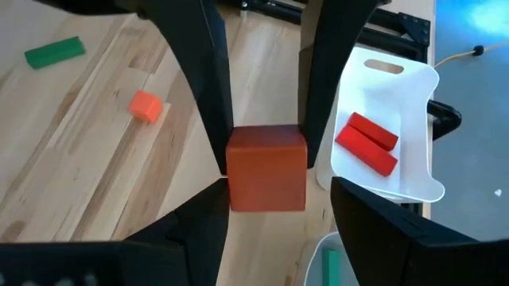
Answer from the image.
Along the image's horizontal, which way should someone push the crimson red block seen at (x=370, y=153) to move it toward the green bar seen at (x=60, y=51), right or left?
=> left
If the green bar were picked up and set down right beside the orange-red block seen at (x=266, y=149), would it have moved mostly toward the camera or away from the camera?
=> toward the camera
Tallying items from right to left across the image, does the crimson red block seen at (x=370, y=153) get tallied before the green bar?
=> yes
